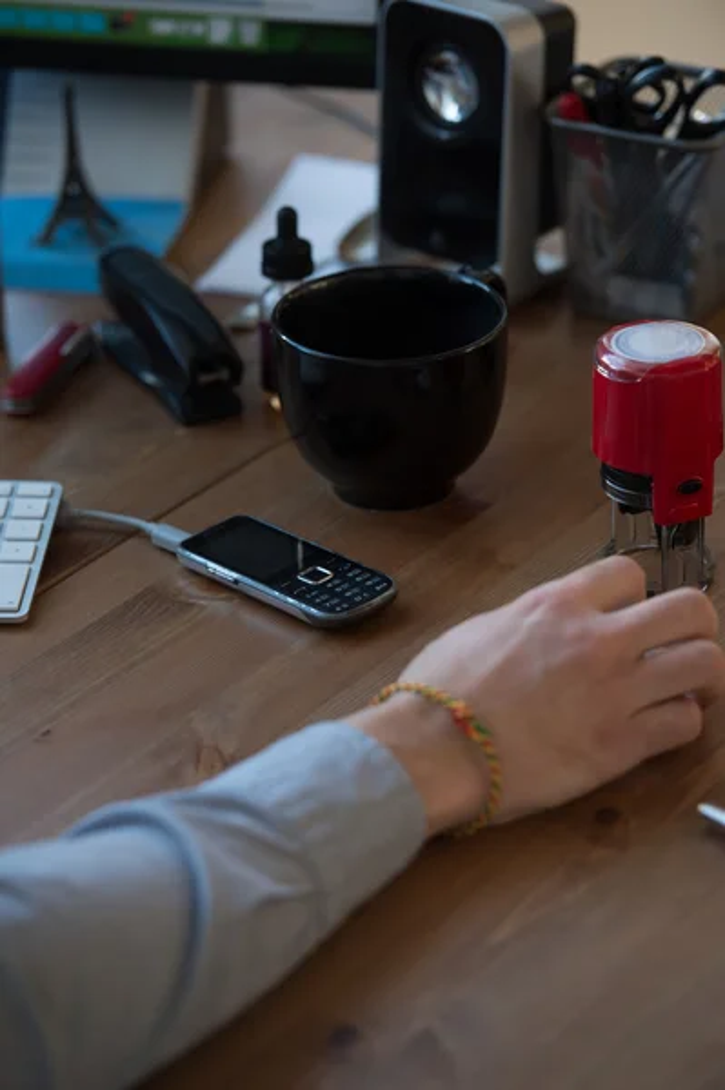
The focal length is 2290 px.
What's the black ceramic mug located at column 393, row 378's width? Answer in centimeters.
10.3cm
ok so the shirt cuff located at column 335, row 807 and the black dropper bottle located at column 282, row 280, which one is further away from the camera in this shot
the black dropper bottle
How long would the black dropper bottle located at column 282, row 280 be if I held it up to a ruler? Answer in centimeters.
9.5cm
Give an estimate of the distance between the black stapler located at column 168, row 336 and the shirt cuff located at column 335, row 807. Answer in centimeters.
36.5cm
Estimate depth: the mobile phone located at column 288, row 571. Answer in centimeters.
98.3cm
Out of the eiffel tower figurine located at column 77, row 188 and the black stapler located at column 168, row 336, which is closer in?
the black stapler
